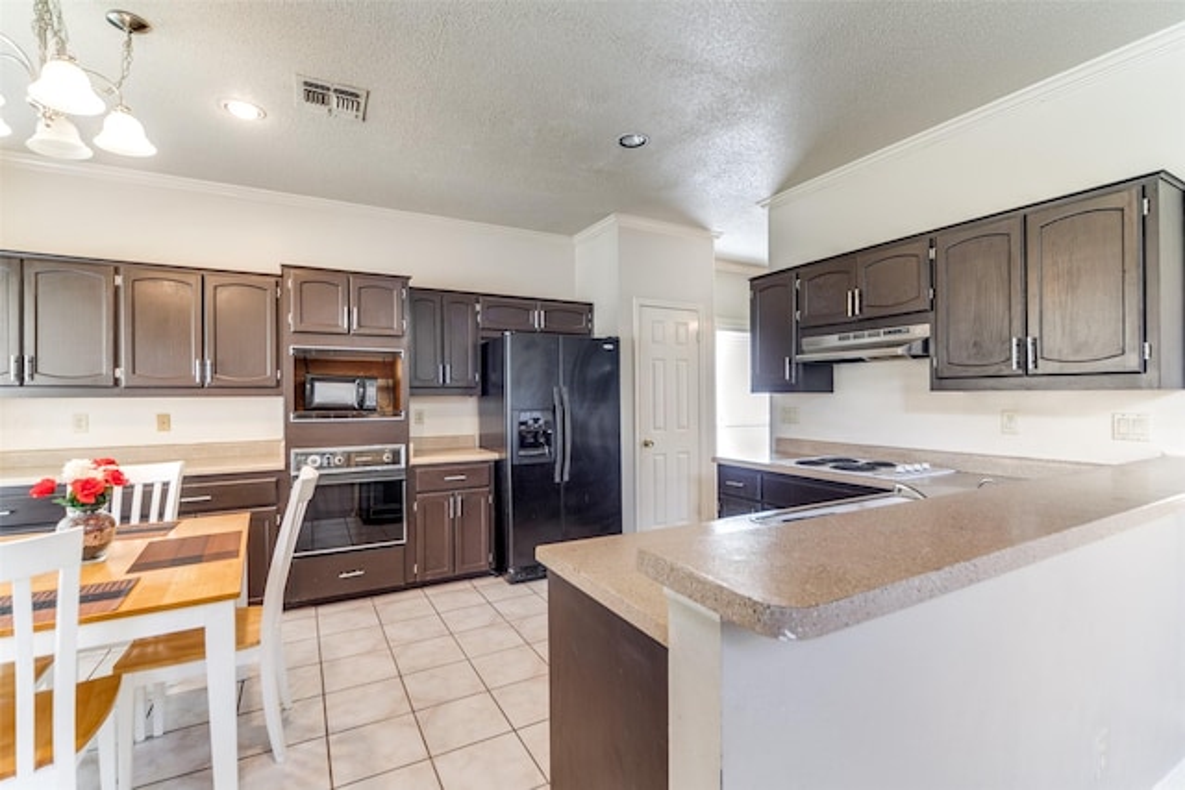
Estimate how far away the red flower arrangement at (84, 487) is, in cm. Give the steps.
Opposite edges: (30, 488), (128, 482)
Physical size ≈ 31.8 cm
Size in the image = √((128 − 30)² + (488 − 482)²) = 98 px
Focal length ≈ 540 px
Depth = focal length × physical size ÷ size in the image = 540 × 31.8 ÷ 98 = 175.2 cm
